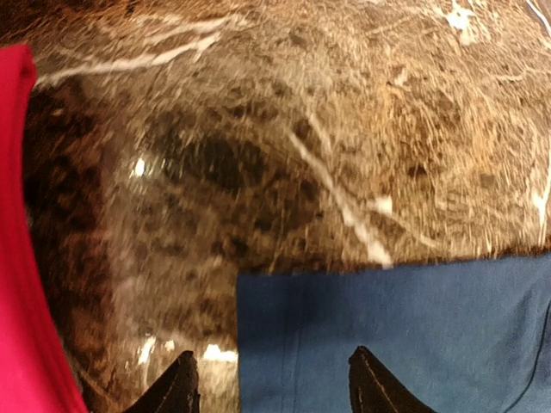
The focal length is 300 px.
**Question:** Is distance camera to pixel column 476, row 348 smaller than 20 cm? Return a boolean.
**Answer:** true

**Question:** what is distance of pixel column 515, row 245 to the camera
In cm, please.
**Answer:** 12.4 cm

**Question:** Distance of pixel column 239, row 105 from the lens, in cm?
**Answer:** 10.3 cm

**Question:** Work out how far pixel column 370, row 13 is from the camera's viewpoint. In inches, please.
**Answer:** 4.1 in

